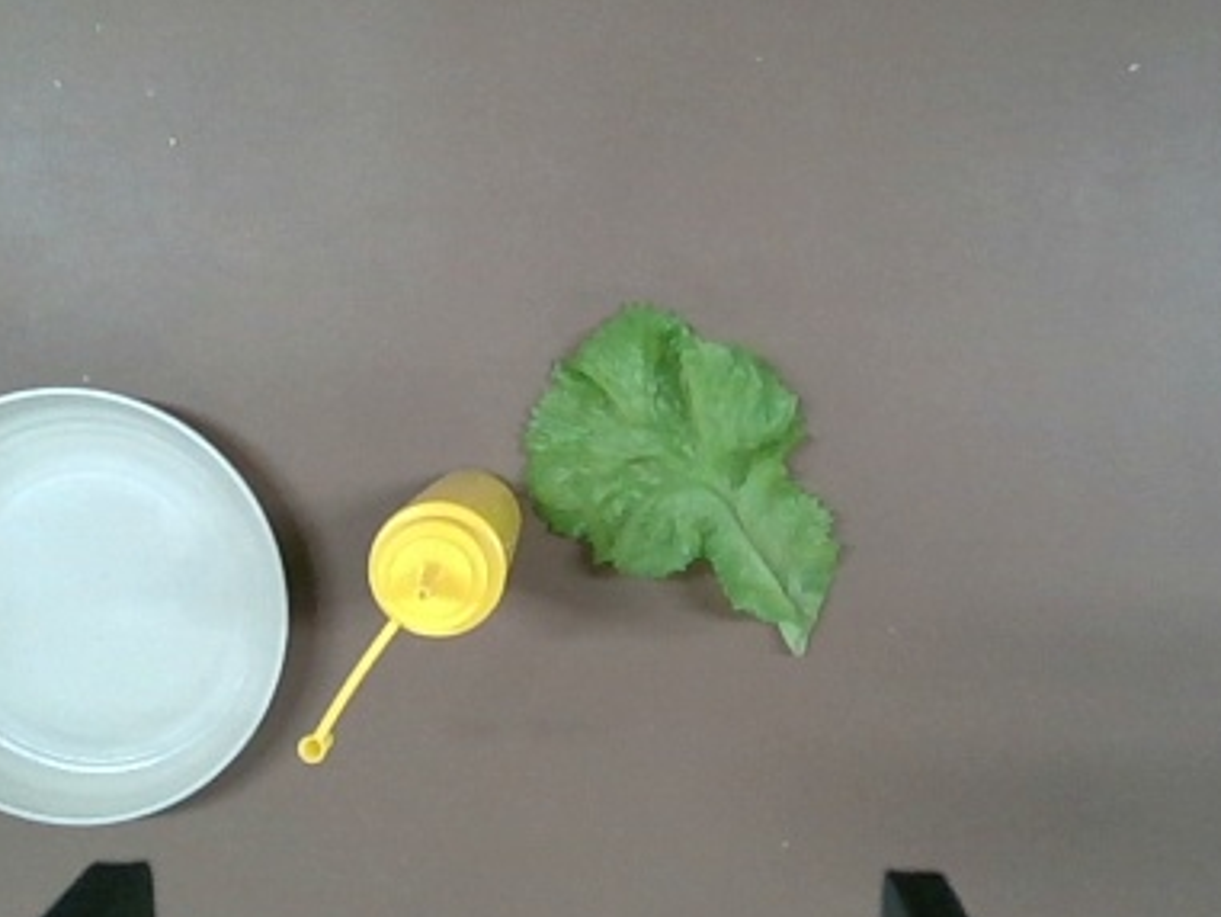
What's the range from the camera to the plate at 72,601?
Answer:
571 mm
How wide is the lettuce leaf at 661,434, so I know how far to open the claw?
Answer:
143 mm
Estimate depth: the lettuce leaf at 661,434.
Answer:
554 mm
